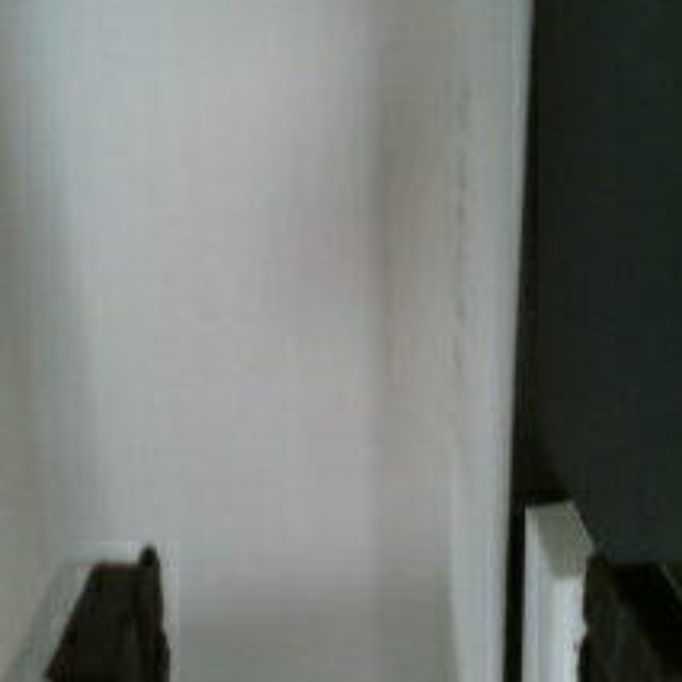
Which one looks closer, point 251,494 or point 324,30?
point 324,30

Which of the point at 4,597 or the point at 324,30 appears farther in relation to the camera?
the point at 4,597

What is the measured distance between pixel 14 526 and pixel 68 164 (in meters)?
0.099

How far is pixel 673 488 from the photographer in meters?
0.234

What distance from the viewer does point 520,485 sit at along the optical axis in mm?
232

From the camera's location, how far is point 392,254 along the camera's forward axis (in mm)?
208

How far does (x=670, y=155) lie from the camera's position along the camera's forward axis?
202 mm

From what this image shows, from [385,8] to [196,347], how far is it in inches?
4.27

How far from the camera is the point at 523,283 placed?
21.2 cm

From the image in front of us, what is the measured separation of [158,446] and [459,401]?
13.2 cm

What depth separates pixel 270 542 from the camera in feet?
0.766

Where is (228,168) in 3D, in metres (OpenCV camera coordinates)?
(-0.044, -0.038, 0.199)

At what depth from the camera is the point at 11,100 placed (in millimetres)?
191

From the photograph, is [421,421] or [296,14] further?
[421,421]

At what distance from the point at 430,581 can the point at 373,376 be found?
0.066m

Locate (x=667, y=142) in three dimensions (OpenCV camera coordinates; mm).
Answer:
(130, -44, 201)

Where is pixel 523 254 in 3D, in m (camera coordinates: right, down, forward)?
(0.075, -0.020, 0.209)

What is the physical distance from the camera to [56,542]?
9.03 inches

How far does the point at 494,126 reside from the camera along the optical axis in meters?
0.199

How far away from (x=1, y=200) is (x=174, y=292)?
0.069 m

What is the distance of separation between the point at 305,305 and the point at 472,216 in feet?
0.234
